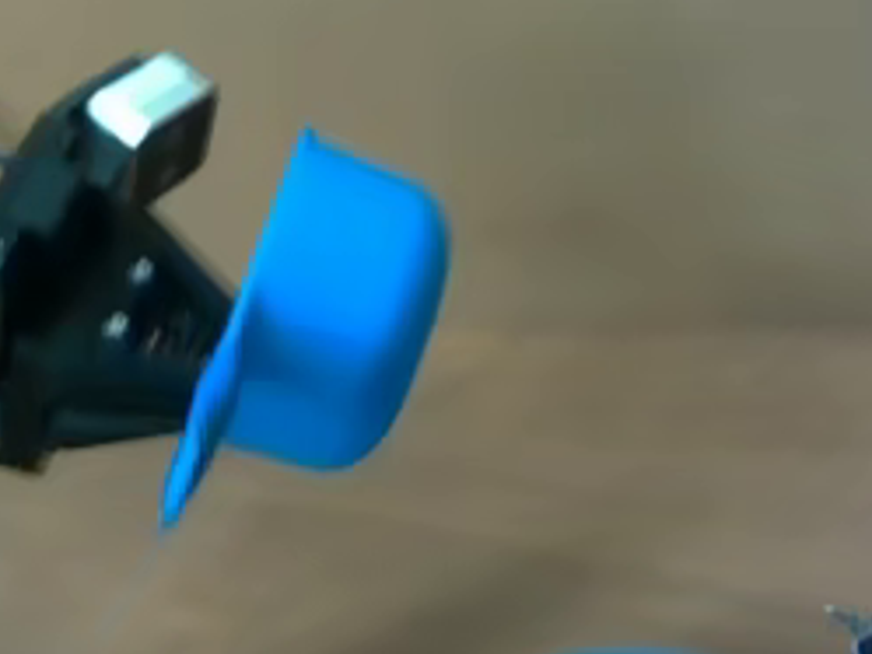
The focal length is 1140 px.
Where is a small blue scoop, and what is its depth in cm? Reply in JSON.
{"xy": [309, 372], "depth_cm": 28.3}
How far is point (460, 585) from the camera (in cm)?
57.3
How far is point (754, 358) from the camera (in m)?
0.58
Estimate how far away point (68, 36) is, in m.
0.81
